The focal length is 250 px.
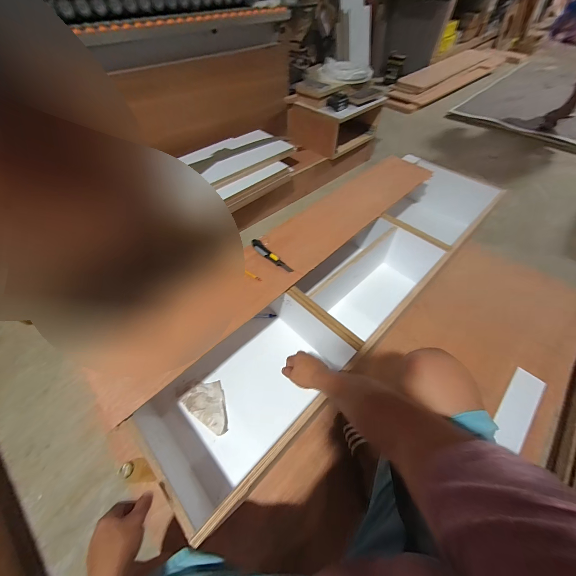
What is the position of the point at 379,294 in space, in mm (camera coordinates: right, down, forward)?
(387, 26, 1061)

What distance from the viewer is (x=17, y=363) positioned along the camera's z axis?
933mm

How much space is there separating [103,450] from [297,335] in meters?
0.712

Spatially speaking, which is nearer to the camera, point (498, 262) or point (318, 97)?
point (498, 262)

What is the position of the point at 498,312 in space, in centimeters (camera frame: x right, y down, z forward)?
(87.9, 10.2, 105.3)

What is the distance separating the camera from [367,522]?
0.401 meters

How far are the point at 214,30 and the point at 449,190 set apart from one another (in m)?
1.392

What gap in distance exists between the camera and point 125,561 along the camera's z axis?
37.3 cm

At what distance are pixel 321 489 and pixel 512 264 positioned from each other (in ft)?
3.926

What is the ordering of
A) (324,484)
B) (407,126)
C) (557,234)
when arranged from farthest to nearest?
(407,126) → (557,234) → (324,484)

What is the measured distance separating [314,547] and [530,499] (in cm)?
70.7

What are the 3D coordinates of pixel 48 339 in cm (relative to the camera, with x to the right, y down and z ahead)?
(-92.1, 19.8, 96.9)

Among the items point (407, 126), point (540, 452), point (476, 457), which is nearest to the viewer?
point (476, 457)

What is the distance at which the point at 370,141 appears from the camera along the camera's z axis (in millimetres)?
1673

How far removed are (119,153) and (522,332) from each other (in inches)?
71.19

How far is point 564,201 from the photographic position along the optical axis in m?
1.510

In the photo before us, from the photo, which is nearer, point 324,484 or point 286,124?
point 324,484

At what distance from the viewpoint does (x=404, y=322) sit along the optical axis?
1024 millimetres

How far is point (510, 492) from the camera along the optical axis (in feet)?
0.574

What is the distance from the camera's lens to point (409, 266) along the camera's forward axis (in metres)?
1.009

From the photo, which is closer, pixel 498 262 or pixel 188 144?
pixel 498 262

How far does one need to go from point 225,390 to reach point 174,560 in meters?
0.418

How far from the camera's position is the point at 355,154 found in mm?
1674
